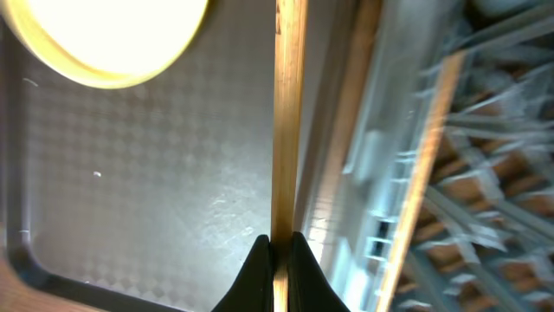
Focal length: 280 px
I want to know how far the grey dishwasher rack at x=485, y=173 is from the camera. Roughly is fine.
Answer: 8 inches
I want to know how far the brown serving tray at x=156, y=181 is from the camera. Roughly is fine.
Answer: 10 inches
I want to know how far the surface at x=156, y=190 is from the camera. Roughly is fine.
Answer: 10 inches
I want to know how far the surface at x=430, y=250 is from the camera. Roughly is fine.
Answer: 9 inches
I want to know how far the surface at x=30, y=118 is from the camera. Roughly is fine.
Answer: 11 inches
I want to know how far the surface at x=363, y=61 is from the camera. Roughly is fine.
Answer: 8 inches
